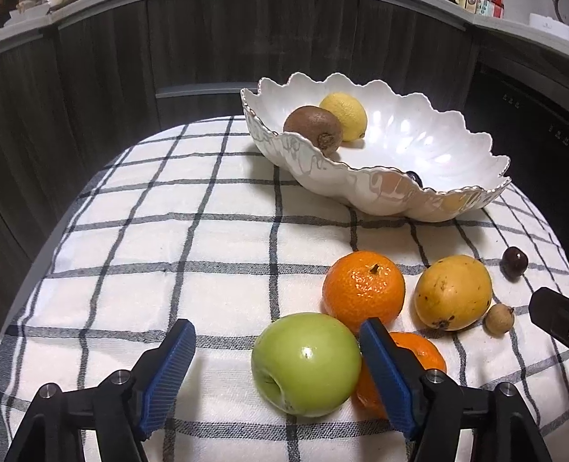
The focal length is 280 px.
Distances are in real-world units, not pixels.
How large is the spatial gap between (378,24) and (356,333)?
2.715ft

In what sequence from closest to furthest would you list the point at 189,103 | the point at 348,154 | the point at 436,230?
the point at 436,230 → the point at 348,154 → the point at 189,103

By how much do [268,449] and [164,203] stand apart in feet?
0.665

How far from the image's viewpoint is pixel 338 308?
0.138 m

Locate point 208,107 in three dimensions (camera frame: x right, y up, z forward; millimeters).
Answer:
(-233, 391, 775)

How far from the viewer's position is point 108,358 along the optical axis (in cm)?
12.0

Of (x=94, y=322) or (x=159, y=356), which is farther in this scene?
(x=94, y=322)

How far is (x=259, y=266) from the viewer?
0.181 meters

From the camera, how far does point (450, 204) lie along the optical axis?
0.166 meters

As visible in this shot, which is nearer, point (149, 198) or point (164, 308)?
point (164, 308)

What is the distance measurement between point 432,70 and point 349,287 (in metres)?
0.876

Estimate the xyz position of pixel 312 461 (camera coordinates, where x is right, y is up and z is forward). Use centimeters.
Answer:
(1.4, -10.6, 9.4)

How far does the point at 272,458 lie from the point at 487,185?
0.275 metres

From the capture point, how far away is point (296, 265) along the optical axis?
18.4cm

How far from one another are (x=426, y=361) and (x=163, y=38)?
2.965ft

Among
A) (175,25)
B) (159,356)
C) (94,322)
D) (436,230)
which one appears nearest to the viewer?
(159,356)

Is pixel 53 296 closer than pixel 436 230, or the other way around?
pixel 53 296

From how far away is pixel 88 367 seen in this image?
4.47 inches

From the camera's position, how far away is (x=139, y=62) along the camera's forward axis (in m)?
0.641

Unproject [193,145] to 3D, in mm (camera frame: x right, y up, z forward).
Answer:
(-108, 103, 306)

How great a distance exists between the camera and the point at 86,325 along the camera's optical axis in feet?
0.434

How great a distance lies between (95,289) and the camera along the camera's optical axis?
6.03 inches

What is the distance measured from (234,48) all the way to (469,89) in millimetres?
740
